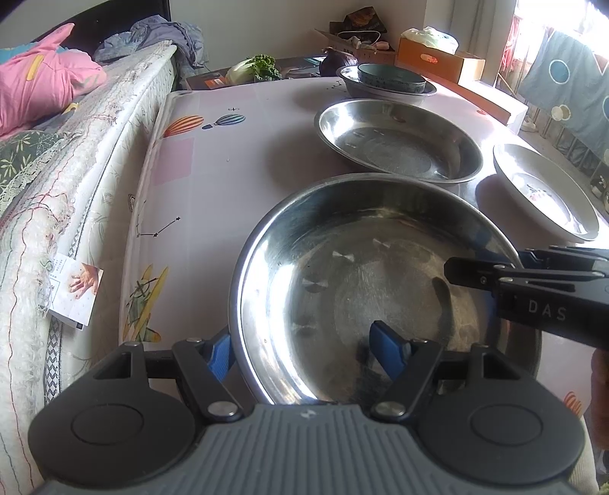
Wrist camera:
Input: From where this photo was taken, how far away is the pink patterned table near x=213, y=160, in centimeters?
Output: 29.4 cm
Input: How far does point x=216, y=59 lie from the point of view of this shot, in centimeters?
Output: 140.7 cm
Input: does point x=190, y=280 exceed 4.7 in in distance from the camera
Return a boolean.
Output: true
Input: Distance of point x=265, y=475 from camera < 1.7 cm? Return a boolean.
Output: false
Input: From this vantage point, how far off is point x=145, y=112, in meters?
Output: 0.589 m
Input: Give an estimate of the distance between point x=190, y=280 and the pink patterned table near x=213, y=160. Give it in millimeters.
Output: 161 mm
